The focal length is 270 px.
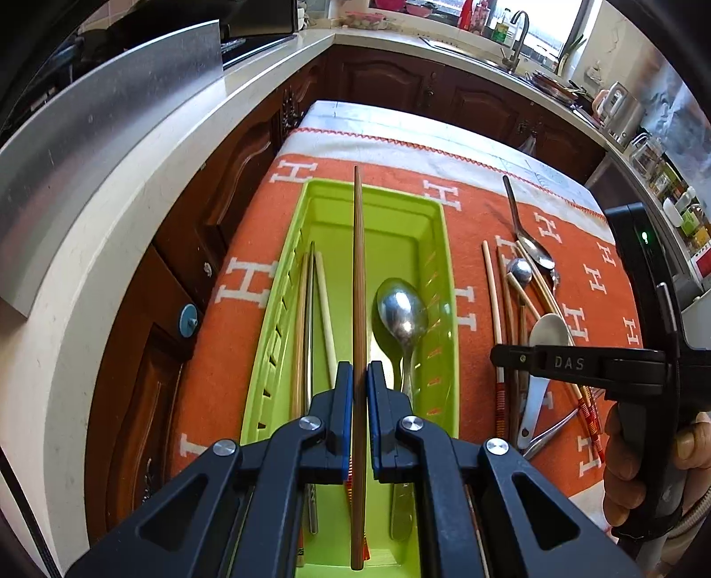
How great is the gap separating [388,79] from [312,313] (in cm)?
84.1

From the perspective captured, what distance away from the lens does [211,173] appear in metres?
0.243

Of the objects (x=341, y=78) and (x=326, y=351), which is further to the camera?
(x=341, y=78)

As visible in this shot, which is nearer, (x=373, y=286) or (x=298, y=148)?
(x=373, y=286)

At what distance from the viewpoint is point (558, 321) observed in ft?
0.658

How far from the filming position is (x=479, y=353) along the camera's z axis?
20.8cm

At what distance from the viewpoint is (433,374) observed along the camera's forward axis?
0.567 ft

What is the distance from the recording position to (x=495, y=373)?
0.662ft

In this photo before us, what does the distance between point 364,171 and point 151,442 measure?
0.372 meters

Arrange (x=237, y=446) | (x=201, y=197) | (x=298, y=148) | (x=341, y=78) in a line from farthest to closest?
(x=341, y=78)
(x=298, y=148)
(x=201, y=197)
(x=237, y=446)

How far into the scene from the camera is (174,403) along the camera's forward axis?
0.234m

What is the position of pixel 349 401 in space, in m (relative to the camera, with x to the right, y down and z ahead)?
(-0.002, 0.035, 0.093)

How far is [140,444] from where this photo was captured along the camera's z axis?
0.166 m

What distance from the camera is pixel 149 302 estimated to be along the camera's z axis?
184mm

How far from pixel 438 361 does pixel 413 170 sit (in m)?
0.250

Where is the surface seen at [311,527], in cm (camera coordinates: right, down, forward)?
(-2.7, 14.4, 13.1)

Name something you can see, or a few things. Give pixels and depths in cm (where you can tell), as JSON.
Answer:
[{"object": "green plastic tray", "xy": [438, 249], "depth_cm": 20.4}, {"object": "metal spoon", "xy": [402, 311], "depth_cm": 19.9}, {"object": "brown wooden chopstick", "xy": [358, 276]}]

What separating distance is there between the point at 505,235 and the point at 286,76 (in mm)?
396
